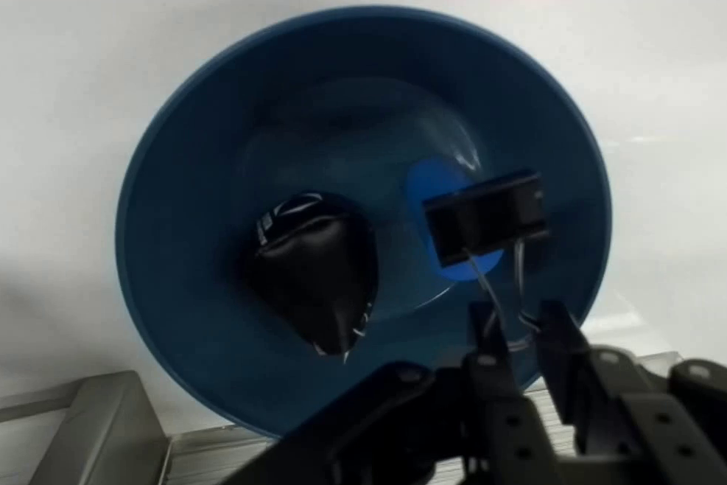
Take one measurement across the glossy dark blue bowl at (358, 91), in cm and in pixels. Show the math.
True span ≈ 16.6 cm
Opposite edges: (122, 289), (580, 114)
Span in the image = √((580 − 122)² + (289 − 114)²) = 490 px
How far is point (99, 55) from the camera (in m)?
0.21
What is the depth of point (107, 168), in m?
0.23
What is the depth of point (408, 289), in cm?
28.2
